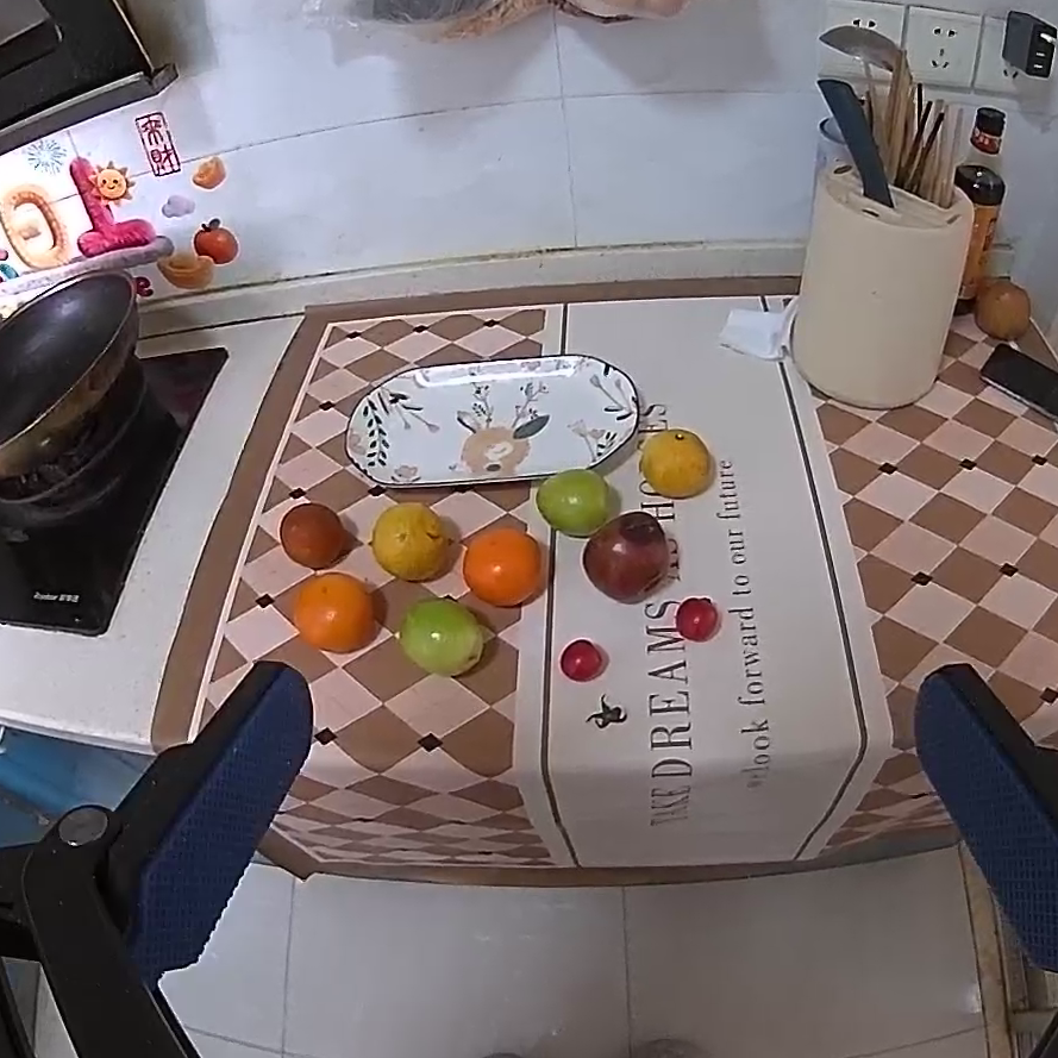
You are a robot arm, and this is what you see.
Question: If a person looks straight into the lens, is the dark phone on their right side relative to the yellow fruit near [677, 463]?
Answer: no

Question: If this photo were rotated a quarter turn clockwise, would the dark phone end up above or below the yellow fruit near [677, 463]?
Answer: below

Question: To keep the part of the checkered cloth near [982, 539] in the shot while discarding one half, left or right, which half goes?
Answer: left

